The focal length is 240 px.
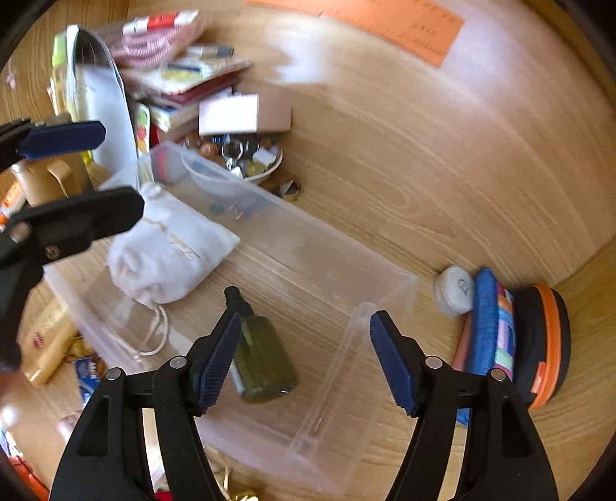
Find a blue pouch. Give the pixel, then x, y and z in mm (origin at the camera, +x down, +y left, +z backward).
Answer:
[486, 319], at (71, -204, -202)

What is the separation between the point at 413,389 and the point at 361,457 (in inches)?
6.40

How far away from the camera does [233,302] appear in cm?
17.9

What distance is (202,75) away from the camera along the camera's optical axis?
0.152m

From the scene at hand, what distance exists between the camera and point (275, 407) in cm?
16.2

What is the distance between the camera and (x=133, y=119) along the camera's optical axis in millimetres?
164

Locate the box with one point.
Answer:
(327, 254)

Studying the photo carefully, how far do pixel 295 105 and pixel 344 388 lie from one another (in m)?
0.285

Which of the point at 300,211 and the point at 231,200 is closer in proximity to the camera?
the point at 300,211

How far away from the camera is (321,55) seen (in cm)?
16.8

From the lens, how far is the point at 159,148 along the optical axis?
0.174 metres

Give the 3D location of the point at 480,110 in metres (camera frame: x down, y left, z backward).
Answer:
(-0.133, -0.161, -0.140)

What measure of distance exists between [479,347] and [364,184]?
0.738ft

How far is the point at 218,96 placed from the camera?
197 millimetres

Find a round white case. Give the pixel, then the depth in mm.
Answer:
(456, 288), 252 mm

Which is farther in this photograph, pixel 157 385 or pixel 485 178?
pixel 485 178

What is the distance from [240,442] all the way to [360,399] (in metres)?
0.111

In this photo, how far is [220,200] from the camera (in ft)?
0.703

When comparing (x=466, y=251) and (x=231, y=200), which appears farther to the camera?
(x=466, y=251)

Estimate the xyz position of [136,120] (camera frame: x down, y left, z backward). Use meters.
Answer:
(-0.135, 0.167, -0.164)

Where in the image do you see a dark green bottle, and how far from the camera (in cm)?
(265, 358), 13.6 cm

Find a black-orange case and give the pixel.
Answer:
(546, 339)
